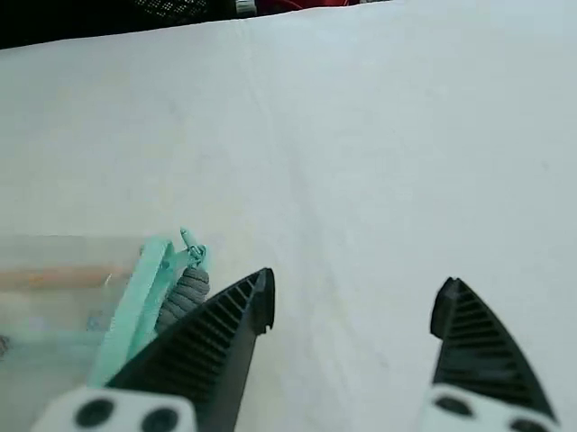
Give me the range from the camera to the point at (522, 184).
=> 11.5 inches
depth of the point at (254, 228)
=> 10.2 inches
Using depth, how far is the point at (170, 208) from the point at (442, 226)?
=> 7.1 inches
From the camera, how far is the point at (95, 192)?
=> 10.7 inches
